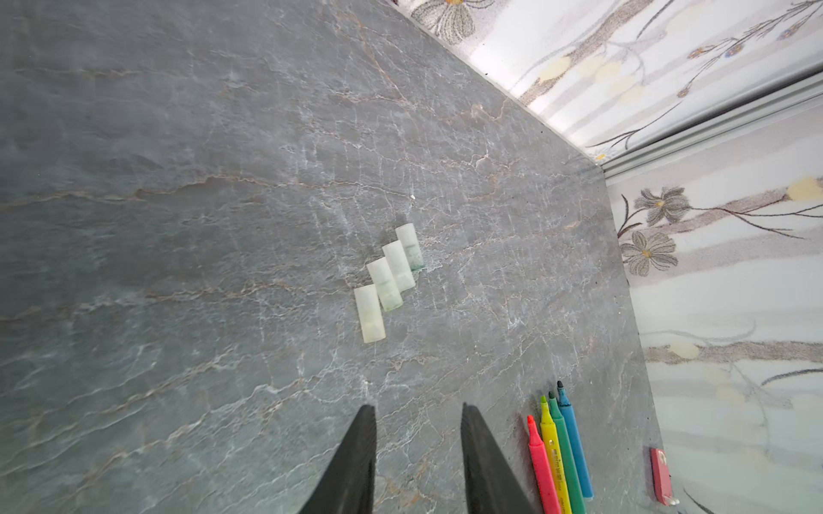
Operator: In the eye-in-hand camera, how far vertically is the yellow pen at pixel (547, 423) from the gripper's approach line, in centimeters? Spell it out.
Robot: down by twenty centimetres
Operator: gripper to the yellow pen at pixel (547, 423): go left or go right?
Robot: right
Operator: Looking at the fingertips, which is closer: the blue pen at pixel (564, 404) or the translucent whitish pen cap at pixel (370, 315)?
Robot: the translucent whitish pen cap
Operator: 30 centimetres forward along the gripper axis — would that still leave it short of the yellow pen at pixel (547, 423)? (yes/no)
Robot: no
